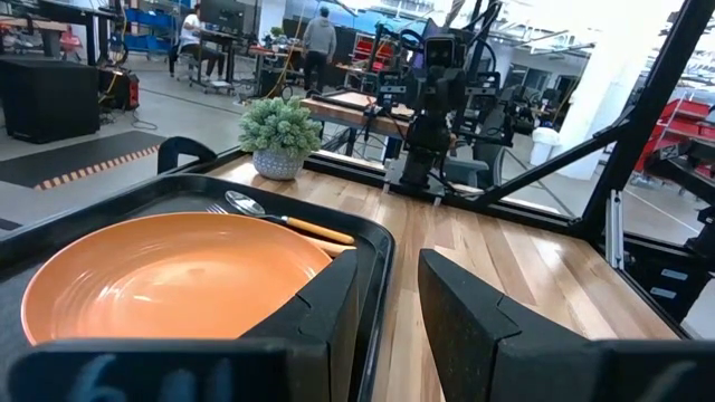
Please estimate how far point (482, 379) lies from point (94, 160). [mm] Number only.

3458

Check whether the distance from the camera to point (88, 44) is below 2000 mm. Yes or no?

no

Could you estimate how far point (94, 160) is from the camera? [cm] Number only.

279.2

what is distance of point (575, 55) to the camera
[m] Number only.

4.659

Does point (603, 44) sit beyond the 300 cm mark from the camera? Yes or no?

yes

